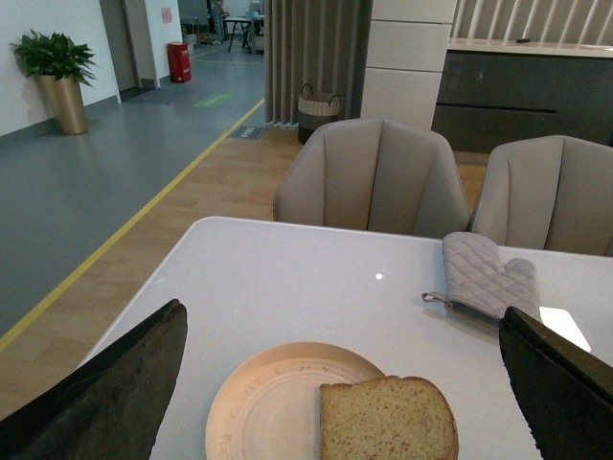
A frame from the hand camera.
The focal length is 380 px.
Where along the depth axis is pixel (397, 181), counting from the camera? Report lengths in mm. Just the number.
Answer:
954
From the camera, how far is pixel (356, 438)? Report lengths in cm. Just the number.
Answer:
39.2
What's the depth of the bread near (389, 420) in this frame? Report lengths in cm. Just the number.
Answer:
40.0
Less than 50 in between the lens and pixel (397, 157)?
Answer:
yes
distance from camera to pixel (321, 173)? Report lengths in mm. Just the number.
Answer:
967
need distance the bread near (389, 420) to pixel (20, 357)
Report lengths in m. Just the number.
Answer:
1.535
